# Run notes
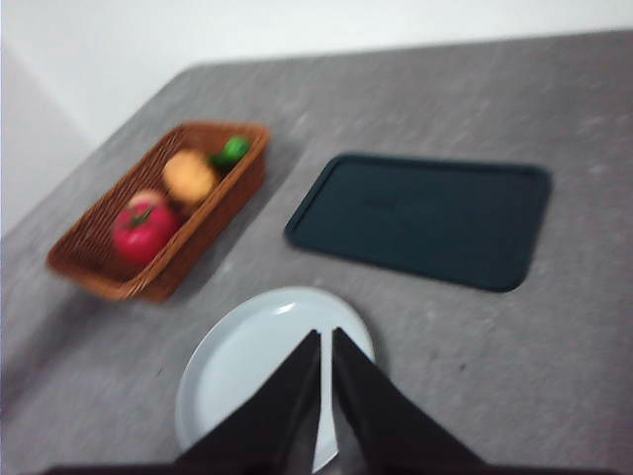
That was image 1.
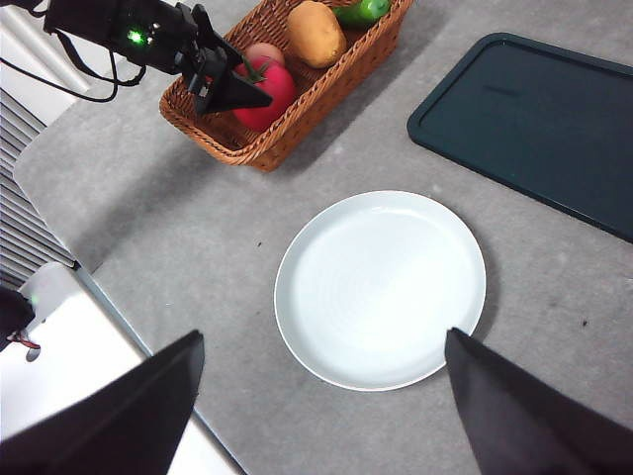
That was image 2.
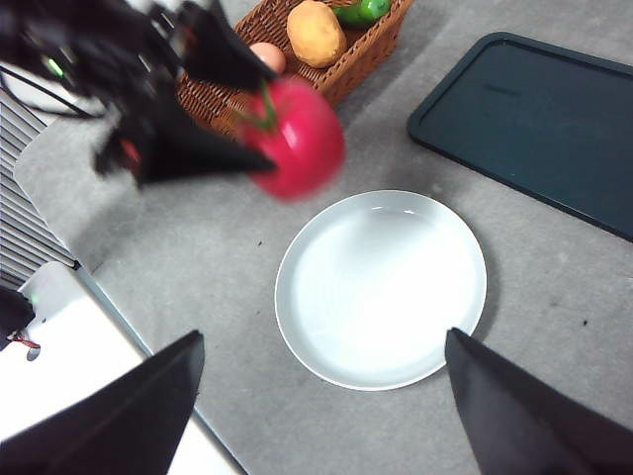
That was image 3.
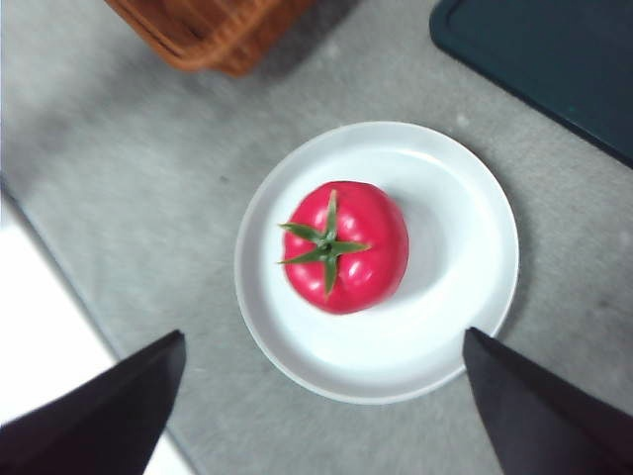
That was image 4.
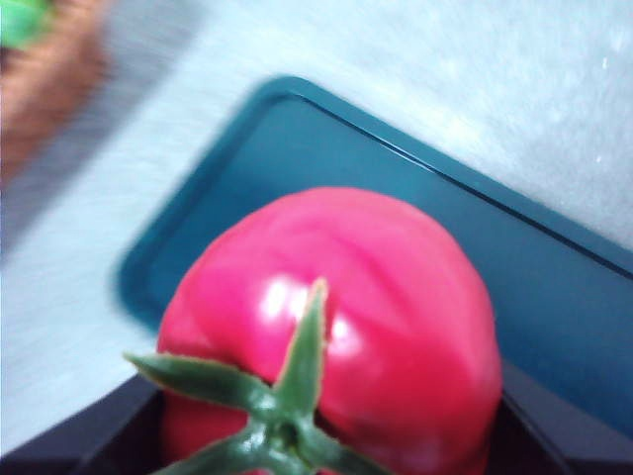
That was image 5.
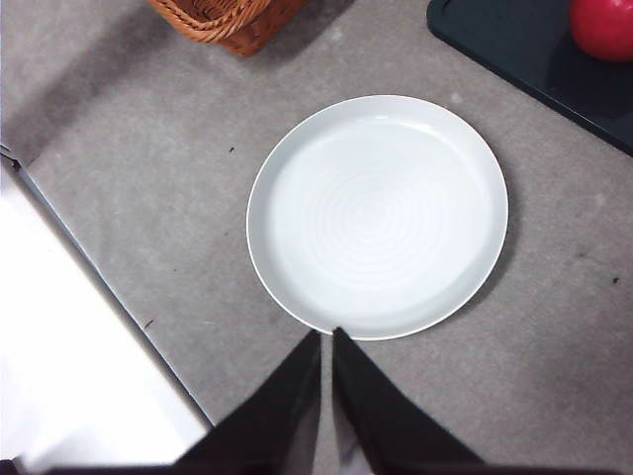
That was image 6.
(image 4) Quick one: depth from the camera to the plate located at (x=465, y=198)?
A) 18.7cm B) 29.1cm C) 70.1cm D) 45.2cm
B)
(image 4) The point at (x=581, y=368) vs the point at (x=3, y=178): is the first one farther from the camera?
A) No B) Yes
A)
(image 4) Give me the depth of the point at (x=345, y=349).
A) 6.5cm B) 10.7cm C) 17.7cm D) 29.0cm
D)
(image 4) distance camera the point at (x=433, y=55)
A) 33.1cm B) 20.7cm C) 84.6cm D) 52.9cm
A)
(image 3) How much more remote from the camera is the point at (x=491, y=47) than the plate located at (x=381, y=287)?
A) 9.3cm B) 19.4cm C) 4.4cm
A)
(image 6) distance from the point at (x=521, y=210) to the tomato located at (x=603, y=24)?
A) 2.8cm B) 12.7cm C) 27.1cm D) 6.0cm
B)
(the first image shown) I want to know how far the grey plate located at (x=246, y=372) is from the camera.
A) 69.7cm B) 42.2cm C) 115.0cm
B)
